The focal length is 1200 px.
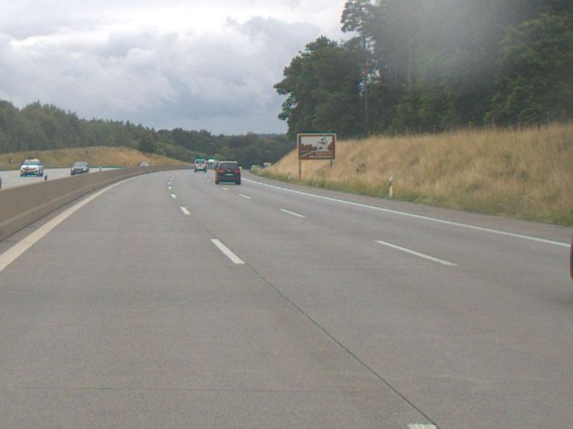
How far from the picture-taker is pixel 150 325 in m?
11.4

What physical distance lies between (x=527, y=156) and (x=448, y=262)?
132ft

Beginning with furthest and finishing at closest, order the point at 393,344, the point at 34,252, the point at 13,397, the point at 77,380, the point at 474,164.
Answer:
the point at 474,164
the point at 34,252
the point at 393,344
the point at 77,380
the point at 13,397

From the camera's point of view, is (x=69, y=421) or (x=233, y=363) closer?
(x=69, y=421)

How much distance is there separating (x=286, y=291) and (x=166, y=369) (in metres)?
5.88

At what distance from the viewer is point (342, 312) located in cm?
1290

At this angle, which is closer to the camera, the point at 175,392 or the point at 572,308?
the point at 175,392

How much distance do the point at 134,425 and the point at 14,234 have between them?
17716 mm

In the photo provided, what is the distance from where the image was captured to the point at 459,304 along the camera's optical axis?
13804 mm

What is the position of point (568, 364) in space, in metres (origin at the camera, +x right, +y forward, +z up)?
(2.21, 9.90, -1.13)

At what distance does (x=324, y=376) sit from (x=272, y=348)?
4.02 feet

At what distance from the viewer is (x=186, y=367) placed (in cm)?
918

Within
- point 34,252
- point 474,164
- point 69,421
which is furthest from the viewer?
point 474,164

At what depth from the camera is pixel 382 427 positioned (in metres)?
7.29

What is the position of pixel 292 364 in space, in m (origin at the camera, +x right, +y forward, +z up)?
(0.04, 9.53, -1.12)

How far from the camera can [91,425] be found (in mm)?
7036

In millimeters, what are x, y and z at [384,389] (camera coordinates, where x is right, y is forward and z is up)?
(666, 8501, -1154)

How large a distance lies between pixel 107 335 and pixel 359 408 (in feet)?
11.9

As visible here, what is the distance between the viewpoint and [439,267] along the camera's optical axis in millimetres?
18961

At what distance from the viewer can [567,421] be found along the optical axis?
7.72 meters

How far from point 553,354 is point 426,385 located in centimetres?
199

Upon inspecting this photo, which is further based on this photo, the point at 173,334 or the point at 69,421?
the point at 173,334

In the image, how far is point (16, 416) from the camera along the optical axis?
23.7 ft
